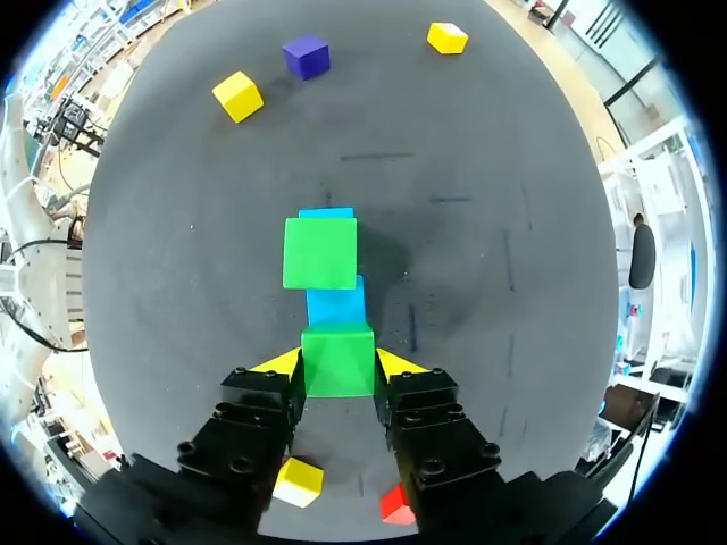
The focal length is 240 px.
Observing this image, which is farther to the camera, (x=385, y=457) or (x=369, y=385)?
(x=385, y=457)

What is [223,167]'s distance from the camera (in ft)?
0.532

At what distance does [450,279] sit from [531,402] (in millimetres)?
152

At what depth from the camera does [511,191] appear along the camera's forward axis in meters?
0.156

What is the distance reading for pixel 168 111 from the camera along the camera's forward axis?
17.0 cm

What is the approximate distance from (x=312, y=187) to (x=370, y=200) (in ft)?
0.134

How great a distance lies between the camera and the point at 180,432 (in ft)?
0.480

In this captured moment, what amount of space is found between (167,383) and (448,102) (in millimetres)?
354

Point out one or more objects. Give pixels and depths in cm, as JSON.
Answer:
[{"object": "placed green cube", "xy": [320, 252], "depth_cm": 9.7}, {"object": "blue cube", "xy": [335, 303], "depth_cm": 12.5}]

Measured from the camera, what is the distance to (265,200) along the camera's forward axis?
159 mm

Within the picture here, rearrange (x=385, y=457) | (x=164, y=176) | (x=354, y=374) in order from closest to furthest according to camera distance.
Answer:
(x=354, y=374) < (x=385, y=457) < (x=164, y=176)

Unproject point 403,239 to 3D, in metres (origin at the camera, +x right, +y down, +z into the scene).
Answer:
(0.037, -0.017, 0.155)

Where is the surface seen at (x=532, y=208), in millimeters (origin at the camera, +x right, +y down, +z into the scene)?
(156, -47, 155)

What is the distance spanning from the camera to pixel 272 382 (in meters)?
0.072

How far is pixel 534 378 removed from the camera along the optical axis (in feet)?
0.474

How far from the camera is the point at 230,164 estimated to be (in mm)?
162

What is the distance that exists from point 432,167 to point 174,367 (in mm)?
264

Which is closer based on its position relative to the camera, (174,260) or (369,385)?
(369,385)
